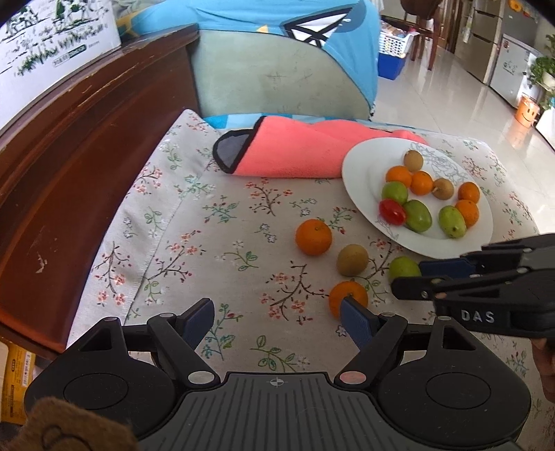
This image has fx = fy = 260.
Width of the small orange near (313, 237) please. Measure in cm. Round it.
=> roughly 3 cm
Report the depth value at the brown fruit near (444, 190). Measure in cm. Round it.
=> roughly 26 cm
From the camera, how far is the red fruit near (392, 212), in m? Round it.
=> roughly 0.23 m
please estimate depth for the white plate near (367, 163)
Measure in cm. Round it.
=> roughly 30 cm
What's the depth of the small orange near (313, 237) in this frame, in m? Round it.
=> roughly 0.22 m
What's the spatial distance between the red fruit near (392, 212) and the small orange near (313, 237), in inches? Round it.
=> roughly 3 in
